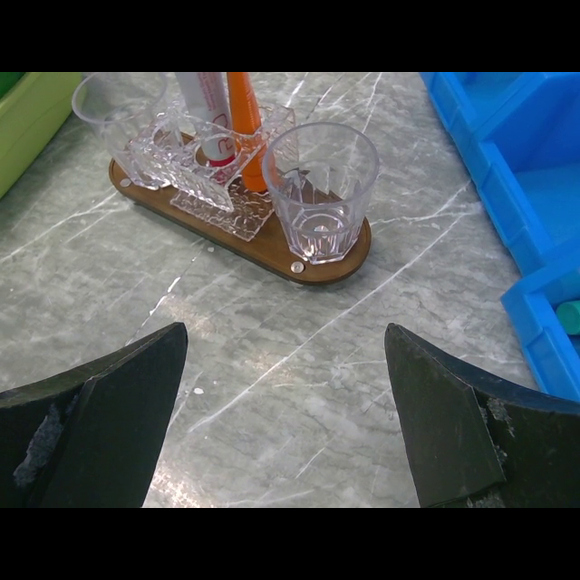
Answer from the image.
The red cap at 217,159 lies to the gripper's left.
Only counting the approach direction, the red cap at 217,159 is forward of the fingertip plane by 17.9 cm.
